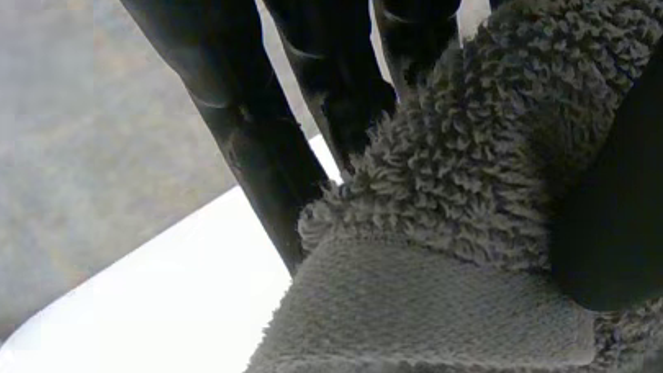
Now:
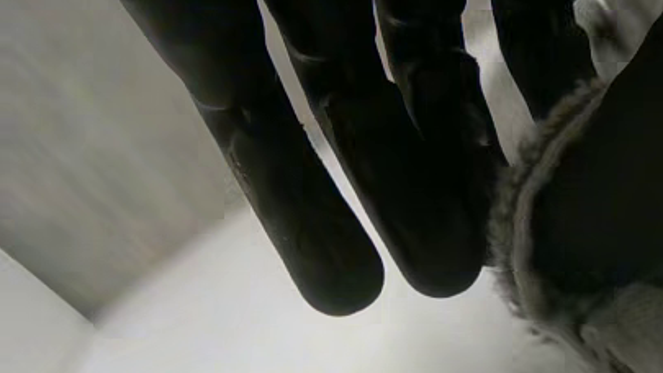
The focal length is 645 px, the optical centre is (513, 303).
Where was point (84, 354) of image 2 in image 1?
out of view
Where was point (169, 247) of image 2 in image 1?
[92, 266]
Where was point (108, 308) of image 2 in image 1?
[23, 326]
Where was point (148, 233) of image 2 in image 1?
[69, 250]
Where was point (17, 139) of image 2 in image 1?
out of view
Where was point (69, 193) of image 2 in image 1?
out of view
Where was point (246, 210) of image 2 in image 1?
[177, 232]
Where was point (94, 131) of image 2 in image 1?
[11, 144]
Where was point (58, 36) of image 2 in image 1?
out of view
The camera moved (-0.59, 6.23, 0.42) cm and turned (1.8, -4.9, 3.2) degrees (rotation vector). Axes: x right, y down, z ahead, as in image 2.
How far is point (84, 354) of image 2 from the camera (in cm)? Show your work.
In image 1: out of view, so can't triangulate
Depth by eye ≈ 56.2 cm
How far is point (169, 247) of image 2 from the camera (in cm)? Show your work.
In image 1: (92, 266)
Lens distortion: small
Corrected for the turn = (92, 266) rotated by (-1.8, 4.9, -3.2) degrees = (166, 309)
Parallax in y = 309 − 247 = 62 px
Pixels from centre = 309 − 303 = 6 px
Depth = (focal length × move down − pixels from centre × move ahead) ÷ parallax = (645 × 6.23 − 6 × 0.42) ÷ 62 = (4018.35 − 2.52) ÷ 62 = 4015.83 ÷ 62 = 64.8 cm
